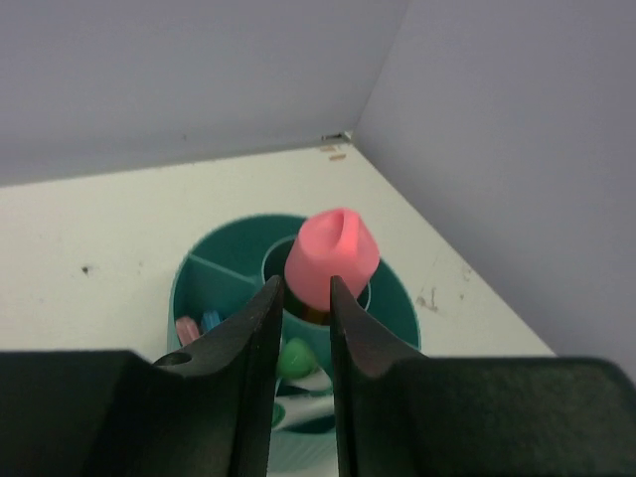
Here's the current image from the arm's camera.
- how far till the fingertips are even with the pink-capped glue stick at pixel (x=333, y=253)
Measure in cm. A rough figure will do.
- Roughly 3 cm.
- Need to know: does aligning with the pink-capped glue stick at pixel (x=333, y=253) require a leftward move of the jaws? Write 1 for yes and 0 for no.
- 0
